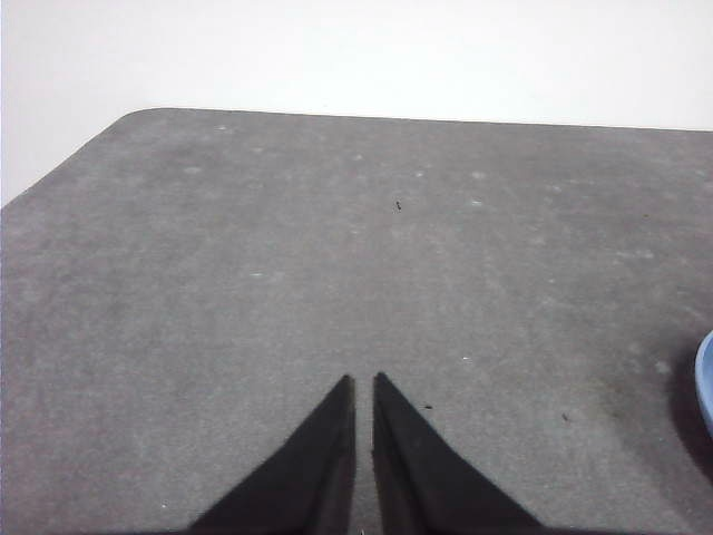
Seen from the camera, the point at (285, 253) lies at a depth of 40 cm.
The point at (261, 293) lies at roughly 35 cm from the camera.
Between the point at (407, 103) and the point at (436, 509), the greater distance from the camera belongs to the point at (407, 103).
The scene depth at the point at (539, 126) is 71 cm.
The estimated depth of the point at (537, 233) from the camera is 45 cm.
The range from the camera to the point at (573, 78) is 69 cm.
